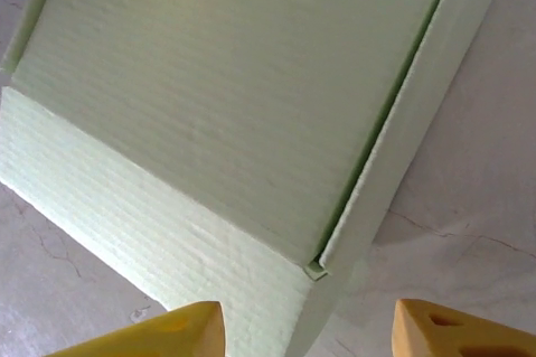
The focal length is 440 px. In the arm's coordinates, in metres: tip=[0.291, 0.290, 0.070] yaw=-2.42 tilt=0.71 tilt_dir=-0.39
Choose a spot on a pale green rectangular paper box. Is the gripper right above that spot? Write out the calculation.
Pale green rectangular paper box: at (227, 80)
Going straight down, the gripper lands at: (369, 289)
Error right in the image ~ -0.029 m
Error up in the image ~ 0.063 m
Image right, in the arm's axes = (cos(yaw), sin(yaw)) = (cos(-2.42), sin(-2.42)) = (-0.751, -0.661)
Image up, in the arm's axes = (-sin(yaw), cos(yaw)) = (0.661, -0.751)
Move = error right * image right + error up * image up = -0.029 * (-0.751, -0.661) + 0.063 * (0.661, -0.751) = (0.063, -0.028) m
New position = tip + move = (0.291, 0.290) + (0.063, -0.028) = (0.354, 0.262) m
Distance to move = sqrt(0.063**2 + (-0.028)**2) = 0.069 m
Lined up (within 0.02 m)? 0.069 >= 0.02, so no
